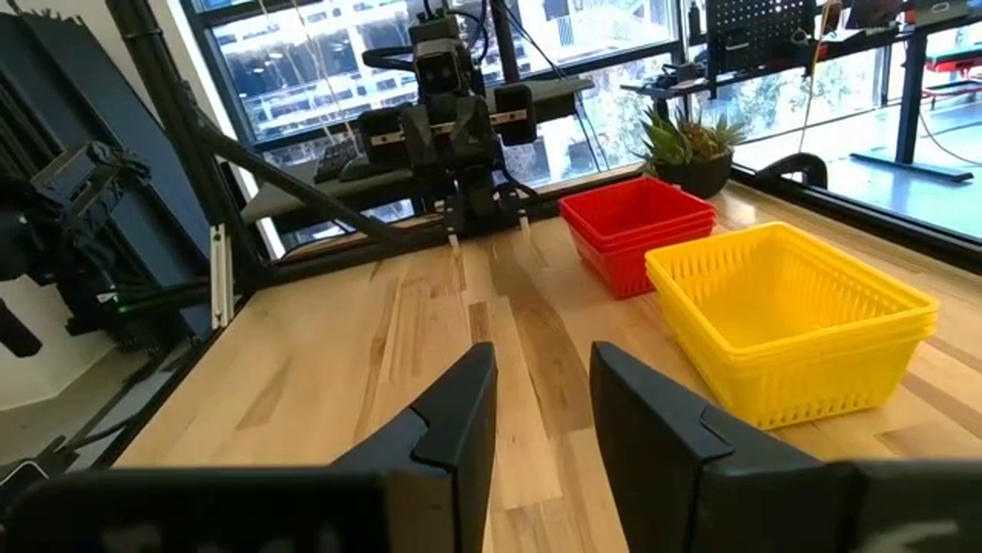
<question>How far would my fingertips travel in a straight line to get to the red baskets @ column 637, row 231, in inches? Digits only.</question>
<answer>14.5</answer>
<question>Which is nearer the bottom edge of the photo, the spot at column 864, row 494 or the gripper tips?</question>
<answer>the spot at column 864, row 494</answer>
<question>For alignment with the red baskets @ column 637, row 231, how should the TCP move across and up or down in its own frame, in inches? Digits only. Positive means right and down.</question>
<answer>(4.5, 2.5)</answer>
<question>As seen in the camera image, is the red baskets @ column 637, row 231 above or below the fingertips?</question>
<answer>above</answer>
